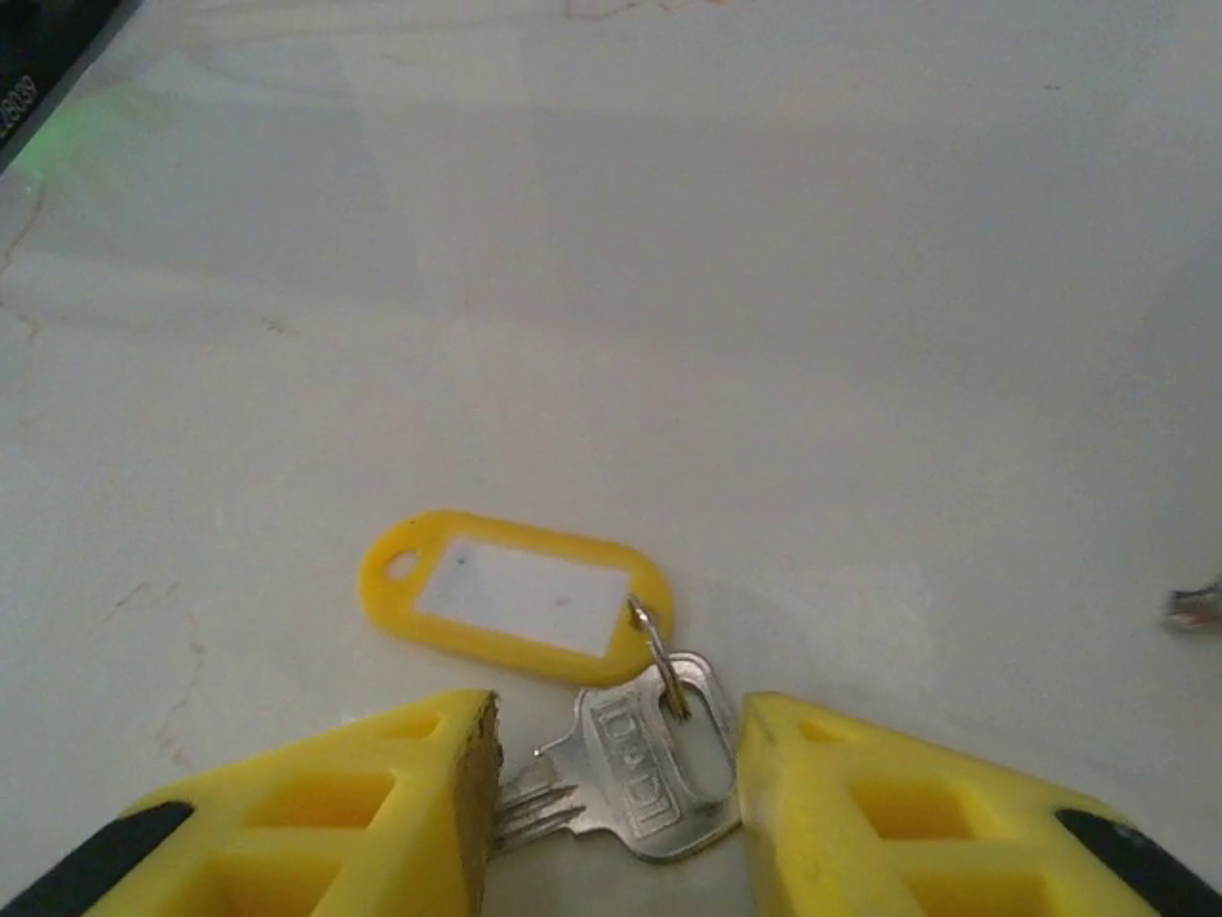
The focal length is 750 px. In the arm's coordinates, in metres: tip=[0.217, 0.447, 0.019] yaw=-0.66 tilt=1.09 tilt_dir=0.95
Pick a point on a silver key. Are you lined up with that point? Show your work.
Silver key: pixel (650, 780)
Spot straight below the gripper: (621, 740)
Error right in the picture ≈ 0.003 m
Error up in the picture ≈ -0.005 m
Picture right, in the arm's axes = (cos(yaw), sin(yaw)) = (cos(-0.66), sin(-0.66)) = (0.790, -0.613)
Picture up, in the arm's axes = (-sin(yaw), cos(yaw)) = (0.613, 0.790)
Move = error right × picture right + error up × picture up = 0.003 × (0.790, -0.613) + (-0.005) × (0.613, 0.790) = (-0.001, -0.006) m
New position = tip + move = (0.217, 0.447) + (-0.001, -0.006) = (0.216, 0.441) m
Length of the move = √((-0.001)² + (-0.006)²) = 0.006 m
Lined up (within 0.02 m)? 0.006 < 0.02, so yes
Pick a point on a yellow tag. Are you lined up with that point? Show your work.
Yellow tag: pixel (518, 598)
Spot straight below the gripper: (621, 740)
Error right in the picture ≈ -0.015 m
Error up in the picture ≈ 0.020 m
Picture right, in the arm's axes = (cos(yaw), sin(yaw)) = (cos(-0.66), sin(-0.66)) = (0.790, -0.613)
Picture up, in the arm's axes = (-sin(yaw), cos(yaw)) = (0.613, 0.790)
Move = error right × picture right + error up × picture up = -0.015 × (0.790, -0.613) + 0.020 × (0.613, 0.790) = (0.000, 0.025) m
New position = tip + move = (0.217, 0.447) + (0.000, 0.025) = (0.217, 0.472) m
Length of the move = √(0.000² + 0.025²) = 0.025 m
Lined up (within 0.02 m)? 0.025 ≥ 0.02, so no
